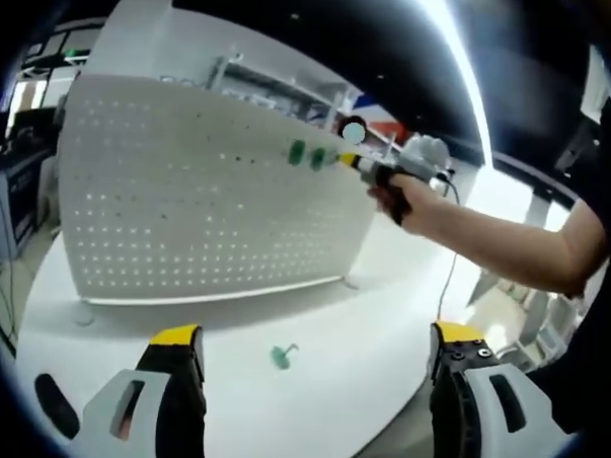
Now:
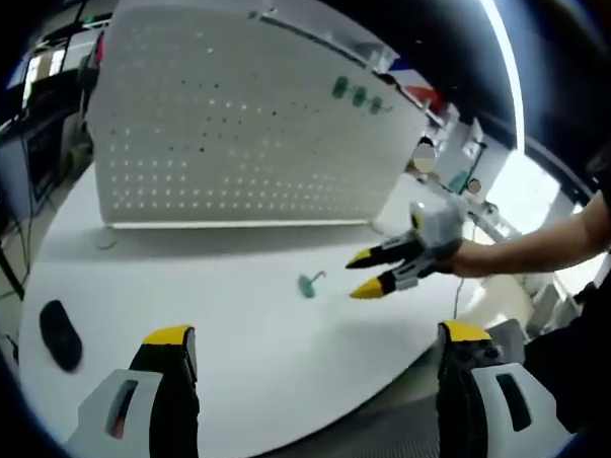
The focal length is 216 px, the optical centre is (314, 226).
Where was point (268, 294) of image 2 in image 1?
[243, 369]
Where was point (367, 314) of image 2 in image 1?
[345, 376]
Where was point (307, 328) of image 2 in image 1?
[285, 399]
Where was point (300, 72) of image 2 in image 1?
[253, 143]
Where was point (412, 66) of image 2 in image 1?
[377, 101]
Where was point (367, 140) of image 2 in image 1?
[329, 201]
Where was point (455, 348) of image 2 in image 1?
on the gripper
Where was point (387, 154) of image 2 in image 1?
[352, 210]
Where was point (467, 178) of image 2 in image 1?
hidden
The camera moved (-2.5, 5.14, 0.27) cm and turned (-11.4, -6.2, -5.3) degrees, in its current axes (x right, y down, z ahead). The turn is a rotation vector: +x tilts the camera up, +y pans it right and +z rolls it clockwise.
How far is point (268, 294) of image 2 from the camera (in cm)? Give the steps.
In image 1: (243, 369)
Lens distortion: too large to triangulate
Depth ≈ 31.8 cm
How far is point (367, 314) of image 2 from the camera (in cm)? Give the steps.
In image 1: (345, 376)
Lens distortion: too large to triangulate
Depth ≈ 35.3 cm
